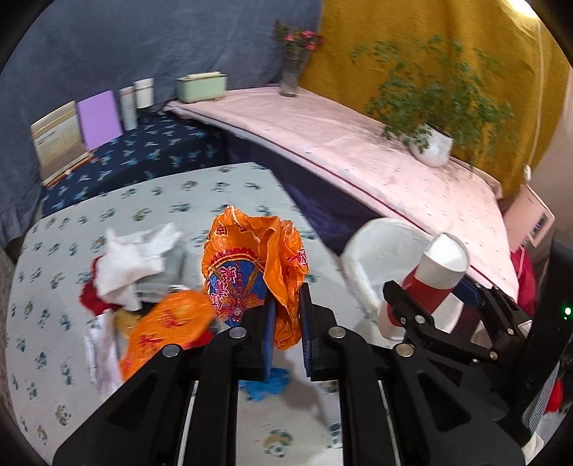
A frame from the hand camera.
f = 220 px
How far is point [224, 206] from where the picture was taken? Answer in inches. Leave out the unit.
15.3

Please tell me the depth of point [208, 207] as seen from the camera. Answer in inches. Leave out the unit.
15.1

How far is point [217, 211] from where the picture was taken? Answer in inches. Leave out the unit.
14.9

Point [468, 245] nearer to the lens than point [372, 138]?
yep

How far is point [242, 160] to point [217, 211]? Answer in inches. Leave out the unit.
20.8

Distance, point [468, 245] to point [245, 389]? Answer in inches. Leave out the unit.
20.5

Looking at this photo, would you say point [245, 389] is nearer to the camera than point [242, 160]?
yep

